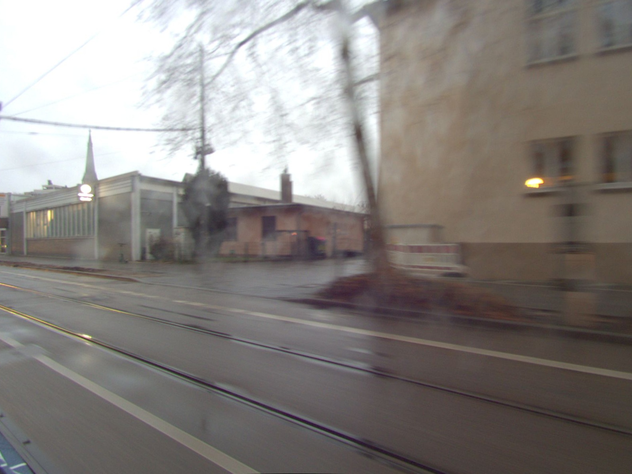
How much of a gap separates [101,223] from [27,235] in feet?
60.1

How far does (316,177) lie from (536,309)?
24.0 ft

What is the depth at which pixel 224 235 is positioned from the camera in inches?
943

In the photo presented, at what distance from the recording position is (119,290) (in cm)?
1171

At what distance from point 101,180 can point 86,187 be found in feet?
3.69

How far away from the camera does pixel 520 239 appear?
12.2 metres

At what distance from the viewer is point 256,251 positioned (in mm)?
25764

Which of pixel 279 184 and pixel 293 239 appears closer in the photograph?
pixel 293 239

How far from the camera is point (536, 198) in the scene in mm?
11978

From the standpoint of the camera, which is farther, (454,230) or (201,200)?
(201,200)

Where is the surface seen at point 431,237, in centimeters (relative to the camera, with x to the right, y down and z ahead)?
(479, 2, 1661)

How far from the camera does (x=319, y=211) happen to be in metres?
27.5

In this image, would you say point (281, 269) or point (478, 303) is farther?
point (281, 269)

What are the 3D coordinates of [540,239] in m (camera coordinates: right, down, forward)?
(6.59, 0.08, 11.92)

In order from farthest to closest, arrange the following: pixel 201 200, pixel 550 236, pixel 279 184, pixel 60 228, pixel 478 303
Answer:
pixel 60 228 > pixel 279 184 > pixel 201 200 > pixel 550 236 > pixel 478 303

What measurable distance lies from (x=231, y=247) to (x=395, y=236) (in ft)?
43.8

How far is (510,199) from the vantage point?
40.3 feet

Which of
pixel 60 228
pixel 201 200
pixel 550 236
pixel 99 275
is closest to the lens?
pixel 550 236

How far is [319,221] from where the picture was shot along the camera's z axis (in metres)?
27.4

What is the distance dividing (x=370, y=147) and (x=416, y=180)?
513 inches

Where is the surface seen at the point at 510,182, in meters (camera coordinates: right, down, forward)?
(5.90, -1.62, 12.28)

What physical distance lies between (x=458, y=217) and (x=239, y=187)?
82.4ft

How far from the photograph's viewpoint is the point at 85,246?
30627 millimetres
